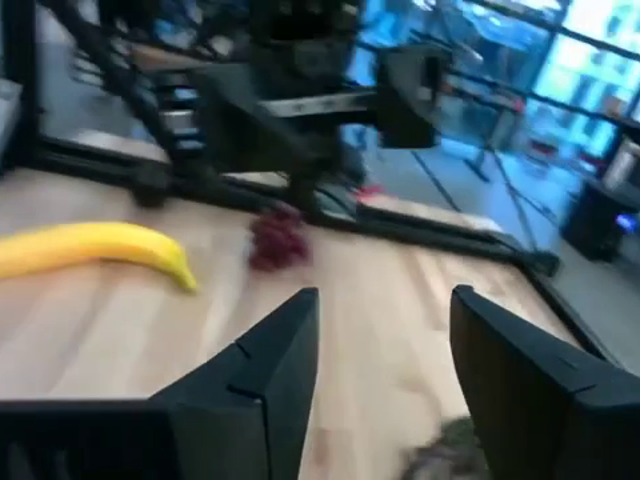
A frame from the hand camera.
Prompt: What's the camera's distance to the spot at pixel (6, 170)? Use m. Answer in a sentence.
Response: It's 0.568 meters away.

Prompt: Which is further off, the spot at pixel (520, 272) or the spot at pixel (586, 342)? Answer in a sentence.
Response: It would be the spot at pixel (520, 272).

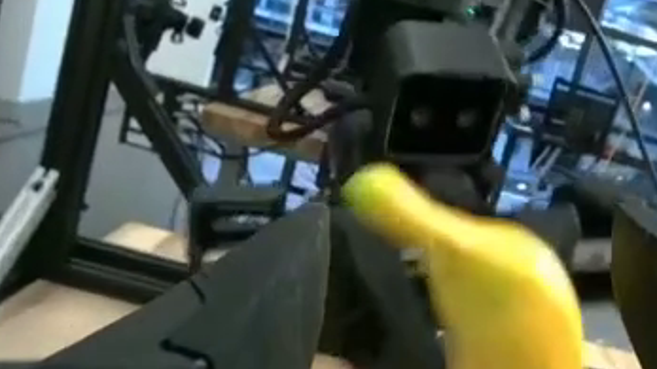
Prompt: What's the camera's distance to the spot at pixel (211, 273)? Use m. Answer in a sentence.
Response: It's 0.082 meters away.

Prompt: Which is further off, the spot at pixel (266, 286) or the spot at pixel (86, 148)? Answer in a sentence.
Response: It would be the spot at pixel (86, 148).

